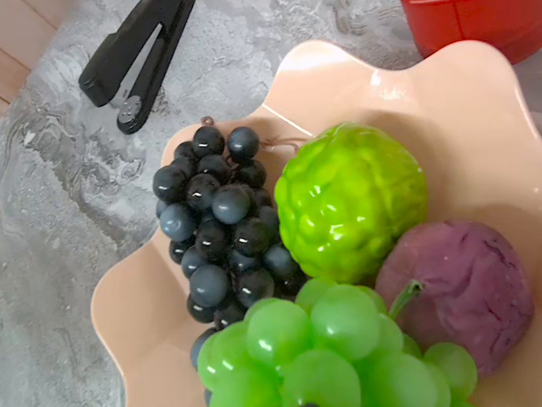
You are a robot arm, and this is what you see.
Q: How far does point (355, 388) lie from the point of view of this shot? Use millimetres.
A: Depth: 104 mm.
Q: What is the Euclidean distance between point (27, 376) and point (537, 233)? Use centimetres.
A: It's about 37.8 cm.
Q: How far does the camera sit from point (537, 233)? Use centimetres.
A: Depth: 17.8 cm.
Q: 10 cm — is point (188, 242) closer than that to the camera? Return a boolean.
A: False
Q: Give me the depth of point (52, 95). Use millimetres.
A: Roughly 546 mm from the viewpoint.
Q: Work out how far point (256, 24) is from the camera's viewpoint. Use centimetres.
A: 39.2 cm from the camera.
